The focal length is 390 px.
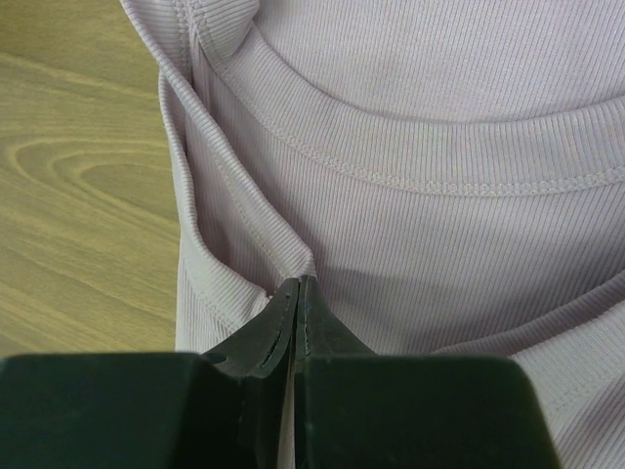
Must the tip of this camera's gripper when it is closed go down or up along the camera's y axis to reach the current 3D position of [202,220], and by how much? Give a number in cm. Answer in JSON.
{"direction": "up", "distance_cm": 2.7}

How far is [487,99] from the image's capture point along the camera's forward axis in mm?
126

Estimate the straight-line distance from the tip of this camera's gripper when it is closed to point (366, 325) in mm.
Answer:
33

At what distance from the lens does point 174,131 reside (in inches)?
6.29

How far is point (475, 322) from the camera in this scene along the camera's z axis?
14.3 centimetres

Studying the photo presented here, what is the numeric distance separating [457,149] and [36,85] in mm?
223

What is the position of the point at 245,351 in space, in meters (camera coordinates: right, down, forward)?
(-0.014, 0.024, 0.080)

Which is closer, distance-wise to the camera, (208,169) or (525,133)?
(525,133)

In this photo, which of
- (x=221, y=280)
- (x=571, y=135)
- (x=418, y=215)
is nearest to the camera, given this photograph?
(x=571, y=135)

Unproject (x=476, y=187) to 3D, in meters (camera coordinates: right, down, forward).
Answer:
(0.055, -0.017, 0.131)

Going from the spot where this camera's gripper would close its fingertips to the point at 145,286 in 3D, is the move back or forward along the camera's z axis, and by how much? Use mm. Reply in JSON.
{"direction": "forward", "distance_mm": 58}

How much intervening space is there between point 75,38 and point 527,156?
215 millimetres

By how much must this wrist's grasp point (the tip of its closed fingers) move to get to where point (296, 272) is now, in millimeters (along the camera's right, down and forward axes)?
(-2, -5, 6)

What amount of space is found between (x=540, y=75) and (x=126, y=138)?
180mm

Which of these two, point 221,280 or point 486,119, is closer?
point 486,119

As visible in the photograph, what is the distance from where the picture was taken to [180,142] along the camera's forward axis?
0.16m

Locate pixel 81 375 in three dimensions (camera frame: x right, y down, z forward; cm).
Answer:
(-2.0, 1.2, 3.3)

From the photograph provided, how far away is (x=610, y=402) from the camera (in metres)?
0.13

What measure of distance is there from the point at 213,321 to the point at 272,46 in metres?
0.12

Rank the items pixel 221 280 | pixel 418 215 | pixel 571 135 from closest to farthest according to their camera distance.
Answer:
pixel 571 135, pixel 418 215, pixel 221 280

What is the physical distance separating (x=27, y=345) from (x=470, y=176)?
301 mm

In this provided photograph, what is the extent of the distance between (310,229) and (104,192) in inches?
4.83

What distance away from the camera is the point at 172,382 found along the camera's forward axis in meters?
0.03

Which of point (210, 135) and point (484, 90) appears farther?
point (210, 135)

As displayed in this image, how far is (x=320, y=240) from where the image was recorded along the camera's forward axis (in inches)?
6.17

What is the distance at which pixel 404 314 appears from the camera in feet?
0.50

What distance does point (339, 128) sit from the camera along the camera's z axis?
0.15 metres
